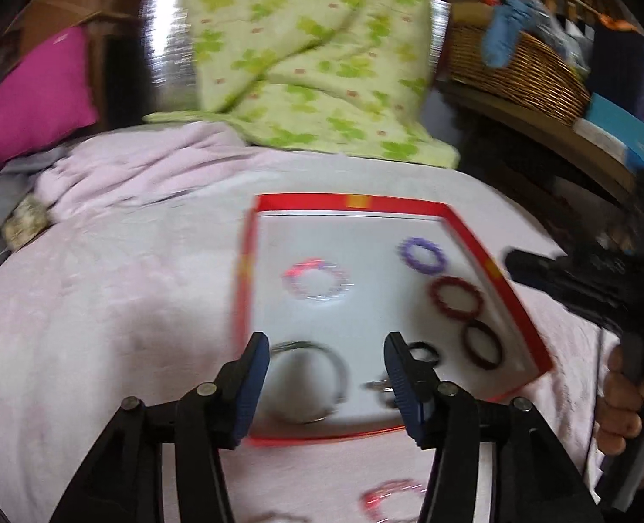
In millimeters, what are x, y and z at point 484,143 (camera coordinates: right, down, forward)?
(691, -511, 910)

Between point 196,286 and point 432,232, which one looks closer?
point 196,286

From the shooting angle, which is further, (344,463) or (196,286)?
(196,286)

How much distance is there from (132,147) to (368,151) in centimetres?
50.7

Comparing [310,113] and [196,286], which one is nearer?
[196,286]

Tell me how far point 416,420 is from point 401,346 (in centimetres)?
3.8

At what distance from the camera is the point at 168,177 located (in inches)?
14.87

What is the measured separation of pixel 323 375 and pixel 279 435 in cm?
5.5

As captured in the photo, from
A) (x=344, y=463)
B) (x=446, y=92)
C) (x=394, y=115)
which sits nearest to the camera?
(x=344, y=463)

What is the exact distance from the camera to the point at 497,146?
89.3cm

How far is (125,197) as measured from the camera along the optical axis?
0.355m

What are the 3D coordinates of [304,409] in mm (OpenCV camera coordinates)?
(-12, 99, 158)

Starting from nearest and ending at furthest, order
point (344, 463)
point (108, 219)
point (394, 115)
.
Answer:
point (344, 463)
point (108, 219)
point (394, 115)

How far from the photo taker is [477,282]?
273mm

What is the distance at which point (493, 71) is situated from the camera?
0.457 meters

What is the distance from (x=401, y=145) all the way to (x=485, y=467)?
25.66 inches

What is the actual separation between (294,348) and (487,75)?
0.779 metres

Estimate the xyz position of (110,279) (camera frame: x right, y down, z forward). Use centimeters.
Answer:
(-22.5, 1.7, 21.9)

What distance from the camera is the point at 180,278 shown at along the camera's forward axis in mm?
236

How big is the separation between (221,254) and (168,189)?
0.217 metres

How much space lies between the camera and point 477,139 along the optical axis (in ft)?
2.946

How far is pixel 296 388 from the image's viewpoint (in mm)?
170

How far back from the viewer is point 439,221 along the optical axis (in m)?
0.361
